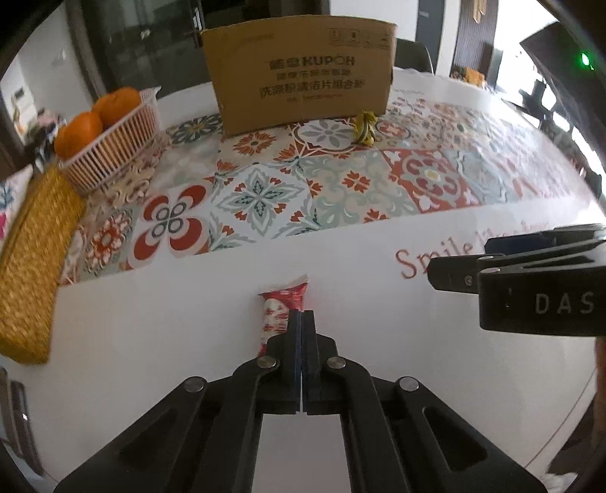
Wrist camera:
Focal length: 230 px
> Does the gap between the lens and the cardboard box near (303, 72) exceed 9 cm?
yes
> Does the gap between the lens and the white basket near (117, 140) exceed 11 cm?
yes
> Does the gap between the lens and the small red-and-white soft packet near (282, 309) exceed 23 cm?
no
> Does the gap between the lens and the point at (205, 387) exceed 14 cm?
no
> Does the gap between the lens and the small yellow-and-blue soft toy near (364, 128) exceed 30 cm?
no
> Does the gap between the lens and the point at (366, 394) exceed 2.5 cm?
yes
